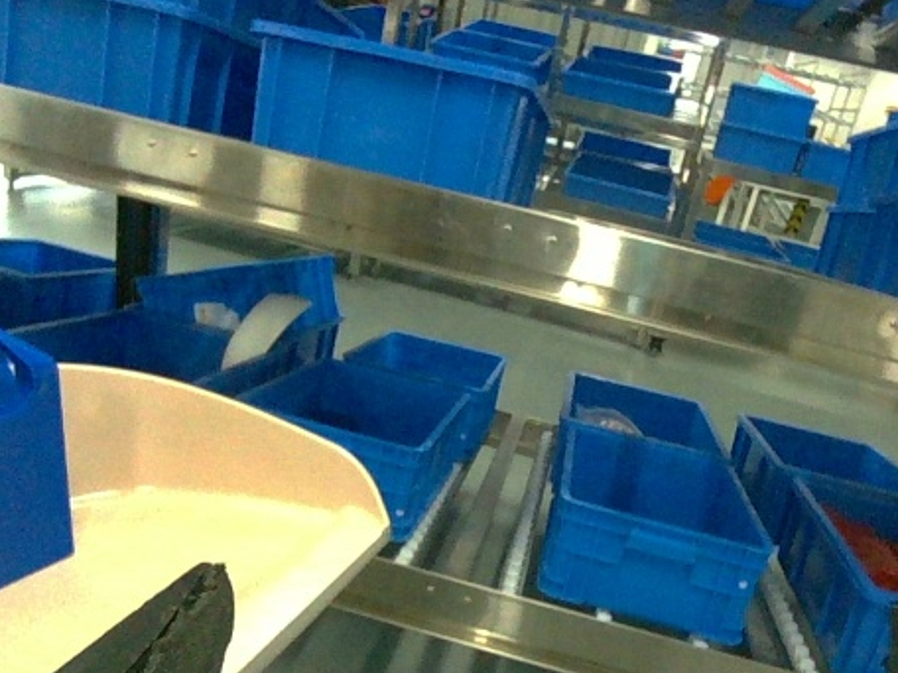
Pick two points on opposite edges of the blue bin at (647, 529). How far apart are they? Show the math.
Real size ≈ 31.5 cm
Endpoints: (554, 505), (767, 562)
Size in the image = √((767 - 554)² + (562 - 505)²) = 220 px
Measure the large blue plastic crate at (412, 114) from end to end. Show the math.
Real size ≈ 37.9 cm
Endpoints: (260, 79), (542, 145)
Size in the image = √((542 - 260)² + (145 - 79)²) = 290 px
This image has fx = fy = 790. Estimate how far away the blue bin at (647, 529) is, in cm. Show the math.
Depth = focal length × real size / size in the image = 790 × 31.5 / 220 = 113.1 cm
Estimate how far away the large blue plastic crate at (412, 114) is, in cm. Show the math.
Depth = focal length × real size / size in the image = 790 × 37.9 / 290 = 103.2 cm
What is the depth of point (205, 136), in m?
0.981
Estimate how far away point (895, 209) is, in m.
1.234
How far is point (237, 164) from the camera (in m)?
0.987
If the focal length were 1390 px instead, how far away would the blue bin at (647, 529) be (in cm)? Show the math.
Depth = focal length × real size / size in the image = 1390 × 31.5 / 220 = 199.0 cm
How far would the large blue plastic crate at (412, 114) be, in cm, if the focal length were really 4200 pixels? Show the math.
Depth = focal length × real size / size in the image = 4200 × 37.9 / 290 = 548.9 cm
